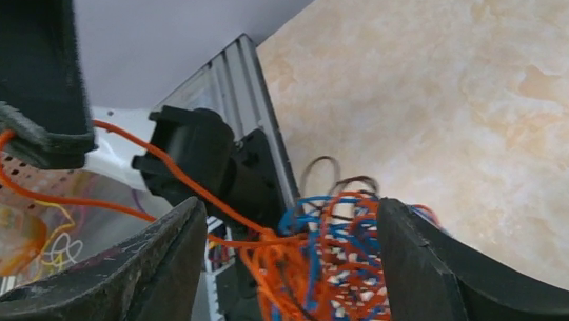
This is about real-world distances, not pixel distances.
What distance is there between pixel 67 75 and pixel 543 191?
1.074 ft

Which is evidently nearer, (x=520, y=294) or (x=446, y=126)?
(x=520, y=294)

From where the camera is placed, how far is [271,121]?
56.5 centimetres

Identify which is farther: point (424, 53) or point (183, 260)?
point (424, 53)

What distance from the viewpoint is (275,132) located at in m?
0.55

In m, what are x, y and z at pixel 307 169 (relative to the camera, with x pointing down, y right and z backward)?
(0.010, 0.025, -0.493)

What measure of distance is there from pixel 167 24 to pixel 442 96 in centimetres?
42.8

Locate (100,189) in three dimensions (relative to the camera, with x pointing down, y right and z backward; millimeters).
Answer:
(46, -293, -742)

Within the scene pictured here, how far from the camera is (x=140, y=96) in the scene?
750 millimetres

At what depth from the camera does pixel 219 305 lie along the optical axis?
1.560 ft

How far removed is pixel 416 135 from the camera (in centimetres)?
42.2

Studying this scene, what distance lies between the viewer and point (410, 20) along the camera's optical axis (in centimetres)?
49.5

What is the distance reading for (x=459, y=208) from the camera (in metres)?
0.36

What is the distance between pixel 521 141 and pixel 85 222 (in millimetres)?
629

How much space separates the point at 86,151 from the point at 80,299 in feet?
0.17

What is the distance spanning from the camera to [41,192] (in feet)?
2.62

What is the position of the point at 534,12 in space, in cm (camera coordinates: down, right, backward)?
(-13.6, 22.9, -39.8)

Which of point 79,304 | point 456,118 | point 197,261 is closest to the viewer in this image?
point 79,304

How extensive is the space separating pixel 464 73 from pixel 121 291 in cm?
40.5

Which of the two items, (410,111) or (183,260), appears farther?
(410,111)

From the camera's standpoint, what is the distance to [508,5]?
0.42 meters

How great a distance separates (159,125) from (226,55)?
330 mm

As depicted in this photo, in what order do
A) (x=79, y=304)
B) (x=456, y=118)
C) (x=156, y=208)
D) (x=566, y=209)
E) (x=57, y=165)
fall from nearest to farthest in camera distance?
(x=79, y=304)
(x=57, y=165)
(x=566, y=209)
(x=456, y=118)
(x=156, y=208)
